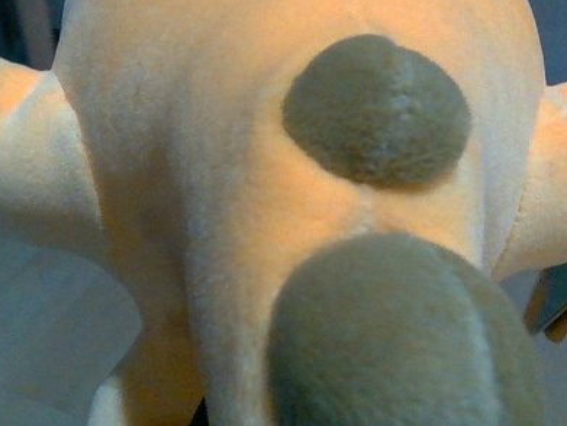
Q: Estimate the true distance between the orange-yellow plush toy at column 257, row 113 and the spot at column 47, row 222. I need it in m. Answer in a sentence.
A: The distance separating the orange-yellow plush toy at column 257, row 113 and the spot at column 47, row 222 is roughly 0.066 m.
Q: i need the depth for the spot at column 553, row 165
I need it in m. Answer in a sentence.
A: Relative to the camera, the spot at column 553, row 165 sits at a depth of 0.120 m.
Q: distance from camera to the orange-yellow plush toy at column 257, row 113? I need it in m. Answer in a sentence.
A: The orange-yellow plush toy at column 257, row 113 appears at a camera distance of 0.065 m.
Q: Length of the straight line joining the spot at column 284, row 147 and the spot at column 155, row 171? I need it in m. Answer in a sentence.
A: As the crow flies, the spot at column 284, row 147 to the spot at column 155, row 171 is 0.032 m.
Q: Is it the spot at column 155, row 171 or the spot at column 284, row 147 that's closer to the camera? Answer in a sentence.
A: Between the spot at column 155, row 171 and the spot at column 284, row 147, the one closer to the camera is the spot at column 284, row 147.
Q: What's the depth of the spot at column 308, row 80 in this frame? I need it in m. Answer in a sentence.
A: From the viewpoint of this photo, the spot at column 308, row 80 is 0.064 m away.
